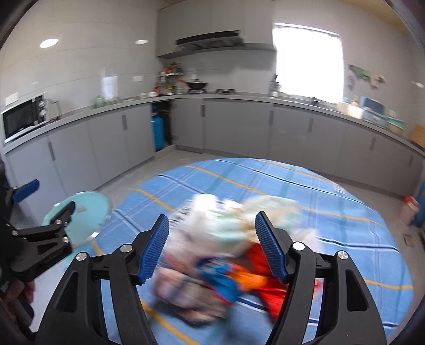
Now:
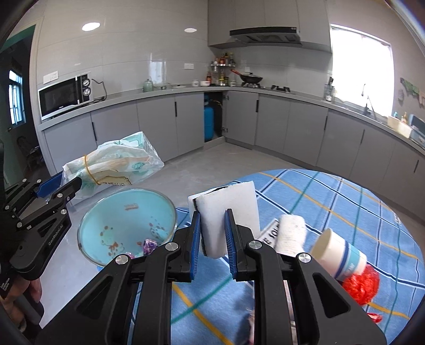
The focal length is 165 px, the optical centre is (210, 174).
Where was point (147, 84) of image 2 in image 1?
[98, 100]
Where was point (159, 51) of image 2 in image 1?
[110, 66]
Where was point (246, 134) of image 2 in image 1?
[195, 139]
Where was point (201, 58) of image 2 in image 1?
[149, 69]
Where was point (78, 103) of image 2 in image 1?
[36, 124]
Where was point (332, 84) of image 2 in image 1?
[276, 80]
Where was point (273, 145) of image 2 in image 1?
[222, 146]
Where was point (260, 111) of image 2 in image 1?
[206, 115]
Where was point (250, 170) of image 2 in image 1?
hidden
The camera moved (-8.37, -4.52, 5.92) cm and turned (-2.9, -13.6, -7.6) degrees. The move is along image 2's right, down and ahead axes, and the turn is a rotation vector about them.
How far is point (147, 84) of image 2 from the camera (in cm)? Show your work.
Same point in image 1: (98, 100)
Lens distortion: too large to triangulate
Estimated depth: about 154.0 cm
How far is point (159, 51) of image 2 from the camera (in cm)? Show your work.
Same point in image 1: (110, 66)
Lens distortion: too large to triangulate
Estimated depth: about 153.3 cm
